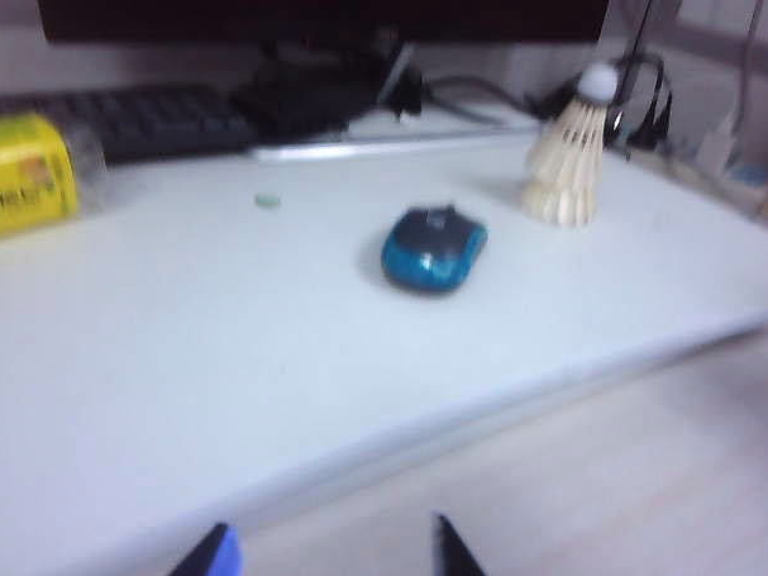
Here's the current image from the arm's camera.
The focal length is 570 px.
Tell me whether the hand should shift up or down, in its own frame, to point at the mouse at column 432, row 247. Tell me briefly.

The gripper should go down.

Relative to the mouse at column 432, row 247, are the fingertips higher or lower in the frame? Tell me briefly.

The fingertips are lower in the frame.

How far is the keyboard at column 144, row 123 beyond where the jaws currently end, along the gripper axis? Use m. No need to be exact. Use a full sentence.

The approach depth from the fingertips to the keyboard at column 144, row 123 is about 0.39 meters.

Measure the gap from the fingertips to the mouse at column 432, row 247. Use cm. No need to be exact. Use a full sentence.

The mouse at column 432, row 247 is located 25 centimeters from the end effector's fingertips.

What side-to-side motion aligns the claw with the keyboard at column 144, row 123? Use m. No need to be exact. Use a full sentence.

The sideways correction needed to align the end effector with the keyboard at column 144, row 123 is 0.18 meters left.

